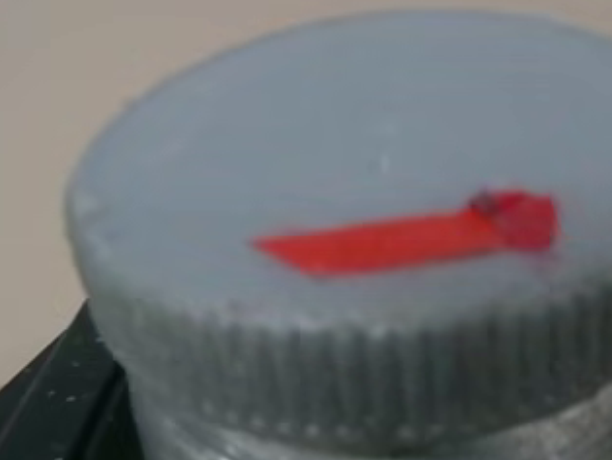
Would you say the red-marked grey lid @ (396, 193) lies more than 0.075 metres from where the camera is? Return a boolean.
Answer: False
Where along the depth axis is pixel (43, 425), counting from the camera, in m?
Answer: It's roughly 0.066 metres from the lens.
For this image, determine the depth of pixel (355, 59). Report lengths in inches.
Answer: 2.7 inches or so.
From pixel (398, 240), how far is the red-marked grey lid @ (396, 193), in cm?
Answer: Approximately 0.4 centimetres.
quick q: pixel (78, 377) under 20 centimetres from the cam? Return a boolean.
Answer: True
